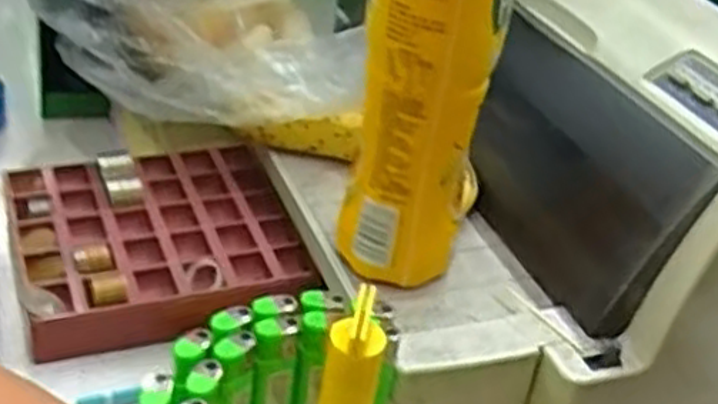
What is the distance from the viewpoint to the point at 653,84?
18.97 inches

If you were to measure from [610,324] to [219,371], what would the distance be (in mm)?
199

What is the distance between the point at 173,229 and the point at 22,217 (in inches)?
3.16

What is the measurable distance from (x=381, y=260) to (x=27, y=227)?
0.193 m

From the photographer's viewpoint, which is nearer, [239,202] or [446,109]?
[446,109]

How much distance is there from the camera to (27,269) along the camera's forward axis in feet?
1.544

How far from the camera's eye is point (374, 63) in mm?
421

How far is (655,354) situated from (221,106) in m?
0.269

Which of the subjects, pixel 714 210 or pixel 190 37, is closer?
pixel 714 210

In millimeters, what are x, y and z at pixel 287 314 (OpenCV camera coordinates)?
(-30, 48, 388)

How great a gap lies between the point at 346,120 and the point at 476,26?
151 millimetres

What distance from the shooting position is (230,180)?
0.560 metres

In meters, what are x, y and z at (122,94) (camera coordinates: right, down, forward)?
(-0.135, -0.061, 0.521)

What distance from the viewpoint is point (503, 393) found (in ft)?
1.410

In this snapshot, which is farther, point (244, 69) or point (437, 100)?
point (244, 69)

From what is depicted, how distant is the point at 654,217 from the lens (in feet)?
1.441

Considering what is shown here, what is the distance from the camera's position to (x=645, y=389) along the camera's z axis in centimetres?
43.5

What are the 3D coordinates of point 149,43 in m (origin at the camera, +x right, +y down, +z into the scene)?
(-0.115, -0.087, 0.503)

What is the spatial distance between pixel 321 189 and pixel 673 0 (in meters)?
0.235

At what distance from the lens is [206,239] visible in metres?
0.510

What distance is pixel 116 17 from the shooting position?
1.647 feet
